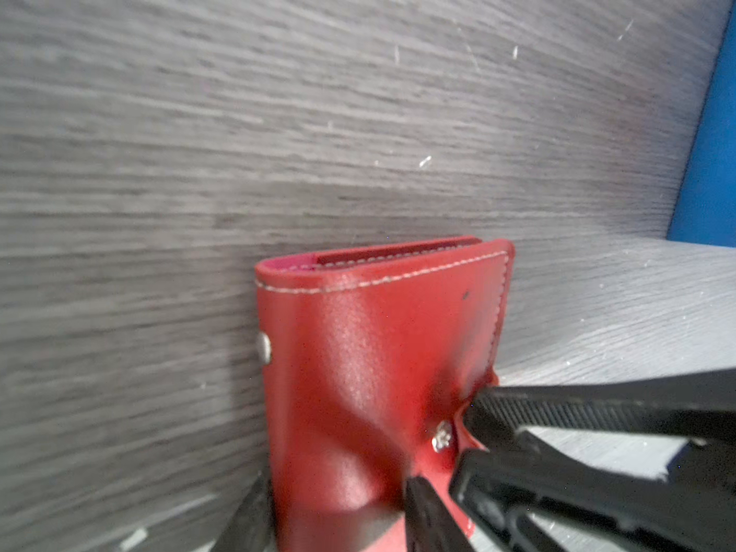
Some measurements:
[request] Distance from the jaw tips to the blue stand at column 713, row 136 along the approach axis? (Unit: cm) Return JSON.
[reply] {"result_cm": 11.3}
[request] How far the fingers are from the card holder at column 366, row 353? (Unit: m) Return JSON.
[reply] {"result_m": 0.049}
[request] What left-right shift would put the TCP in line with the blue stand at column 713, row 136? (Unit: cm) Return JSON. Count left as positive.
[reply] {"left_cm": -17.6}
